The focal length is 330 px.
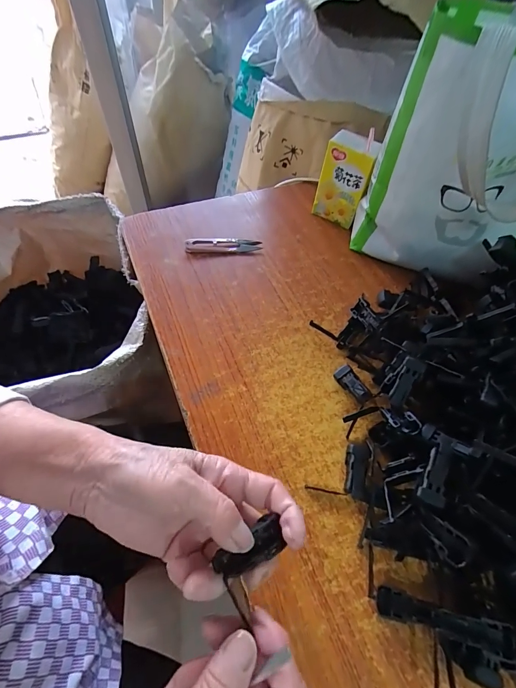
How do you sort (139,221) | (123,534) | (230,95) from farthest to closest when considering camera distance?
(230,95) > (139,221) > (123,534)

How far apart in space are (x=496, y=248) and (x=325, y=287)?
182 millimetres

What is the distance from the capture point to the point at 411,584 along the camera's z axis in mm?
266

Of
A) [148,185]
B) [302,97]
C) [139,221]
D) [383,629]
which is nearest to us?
[383,629]

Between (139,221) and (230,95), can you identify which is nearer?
(139,221)

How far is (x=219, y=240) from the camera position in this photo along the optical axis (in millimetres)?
456

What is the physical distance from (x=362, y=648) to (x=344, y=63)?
65.7 centimetres

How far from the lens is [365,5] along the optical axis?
0.398m

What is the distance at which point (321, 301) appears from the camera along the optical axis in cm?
41.7

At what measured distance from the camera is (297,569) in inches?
10.55

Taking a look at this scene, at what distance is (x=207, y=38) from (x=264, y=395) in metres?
1.161

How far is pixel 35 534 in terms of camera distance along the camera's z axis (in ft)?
0.983

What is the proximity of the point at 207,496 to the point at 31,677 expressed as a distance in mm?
218

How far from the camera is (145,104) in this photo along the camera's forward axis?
99.7 cm

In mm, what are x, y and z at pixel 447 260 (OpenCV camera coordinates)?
(227, -100, 397)

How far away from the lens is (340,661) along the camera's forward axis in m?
0.239

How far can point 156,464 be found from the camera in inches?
8.27

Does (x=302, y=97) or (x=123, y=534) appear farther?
(x=302, y=97)

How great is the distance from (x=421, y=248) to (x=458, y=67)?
0.175m

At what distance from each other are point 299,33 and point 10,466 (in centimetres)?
70.5

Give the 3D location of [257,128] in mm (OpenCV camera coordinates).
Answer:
(0, -422, 651)

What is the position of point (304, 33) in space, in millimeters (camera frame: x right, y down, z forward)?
(75, -494, 528)

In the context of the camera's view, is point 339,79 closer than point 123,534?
No
